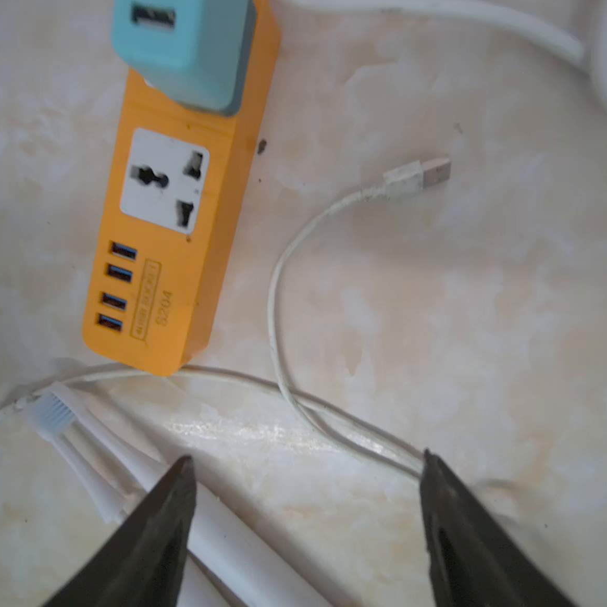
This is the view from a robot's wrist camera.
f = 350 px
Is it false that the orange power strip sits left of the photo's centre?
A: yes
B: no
B

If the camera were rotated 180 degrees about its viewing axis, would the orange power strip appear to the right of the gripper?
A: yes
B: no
A

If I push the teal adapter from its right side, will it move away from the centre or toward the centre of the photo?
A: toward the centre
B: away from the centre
B

